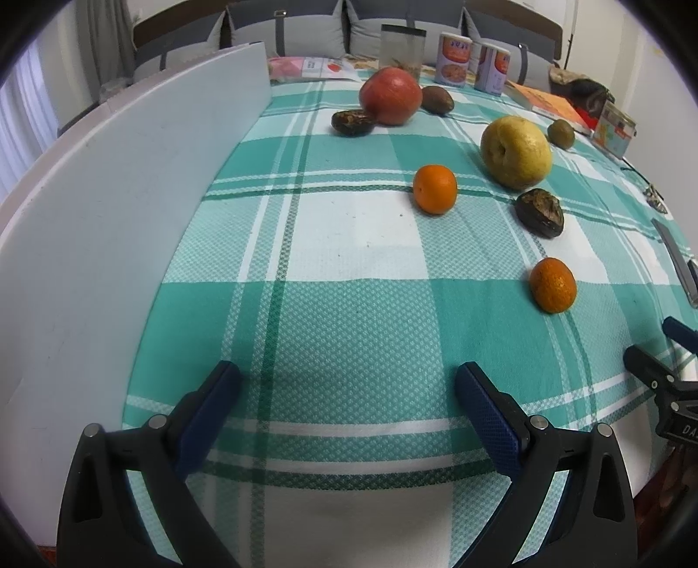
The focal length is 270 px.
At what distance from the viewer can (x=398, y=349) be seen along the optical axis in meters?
0.117

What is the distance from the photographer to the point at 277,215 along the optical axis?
0.167 metres

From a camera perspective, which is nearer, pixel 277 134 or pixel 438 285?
pixel 438 285

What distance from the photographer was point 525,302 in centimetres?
12.8

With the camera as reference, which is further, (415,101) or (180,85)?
(415,101)

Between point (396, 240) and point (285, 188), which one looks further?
point (285, 188)

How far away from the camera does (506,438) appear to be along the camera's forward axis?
6.1 centimetres

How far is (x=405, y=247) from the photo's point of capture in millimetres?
150

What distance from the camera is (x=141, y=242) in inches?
4.62

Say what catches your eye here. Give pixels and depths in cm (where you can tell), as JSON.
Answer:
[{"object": "yellow pear", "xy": [516, 152], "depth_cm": 15.3}, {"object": "red apple", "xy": [391, 96], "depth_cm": 20.8}, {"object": "green checked tablecloth", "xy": [349, 315], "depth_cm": 12.7}, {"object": "white board", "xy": [109, 227]}]

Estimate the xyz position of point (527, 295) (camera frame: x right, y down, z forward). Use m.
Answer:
(0.105, 0.003, 0.131)

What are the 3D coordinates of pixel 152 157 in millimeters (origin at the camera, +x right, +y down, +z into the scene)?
(-112, -77, 112)

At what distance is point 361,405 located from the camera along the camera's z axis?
0.104m

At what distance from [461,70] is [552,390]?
0.543 meters

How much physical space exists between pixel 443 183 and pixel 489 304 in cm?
7.6

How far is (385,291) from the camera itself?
134 millimetres

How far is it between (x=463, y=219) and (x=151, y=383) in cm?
20.9

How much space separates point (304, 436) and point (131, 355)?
10.3 centimetres
